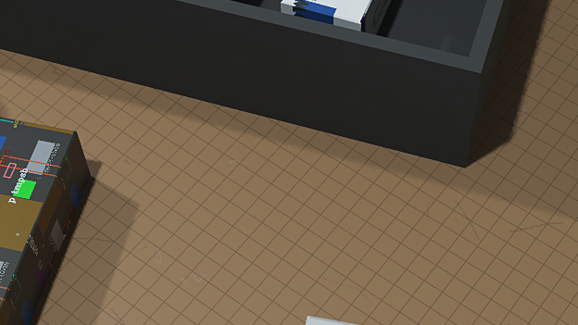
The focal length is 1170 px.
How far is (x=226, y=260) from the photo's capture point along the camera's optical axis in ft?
1.785

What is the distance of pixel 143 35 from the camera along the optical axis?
566 mm

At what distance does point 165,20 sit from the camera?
55.0cm

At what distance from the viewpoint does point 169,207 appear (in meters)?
0.561

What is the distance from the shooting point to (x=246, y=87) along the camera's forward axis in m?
0.573

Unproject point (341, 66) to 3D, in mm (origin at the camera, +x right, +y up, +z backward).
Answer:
(24, 44, -534)

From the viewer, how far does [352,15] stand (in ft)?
1.866

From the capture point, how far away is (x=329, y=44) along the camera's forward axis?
1.720ft

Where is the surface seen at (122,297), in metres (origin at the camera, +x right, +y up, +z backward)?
(-0.076, -0.062, -0.535)

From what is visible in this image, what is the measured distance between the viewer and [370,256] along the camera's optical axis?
1.780ft

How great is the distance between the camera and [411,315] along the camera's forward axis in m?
0.525
